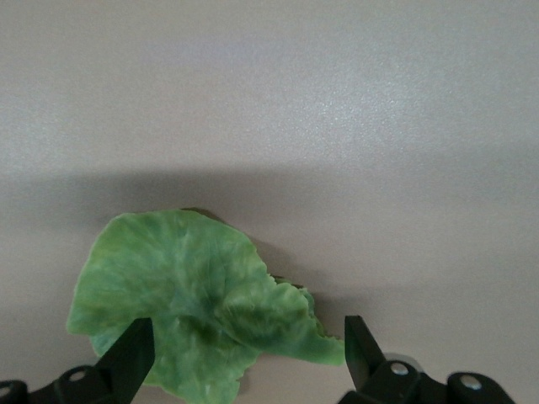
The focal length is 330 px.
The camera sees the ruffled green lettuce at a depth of 174 millimetres.
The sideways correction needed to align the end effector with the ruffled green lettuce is 39 millimetres left.
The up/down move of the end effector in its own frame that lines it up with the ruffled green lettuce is 23 millimetres up.
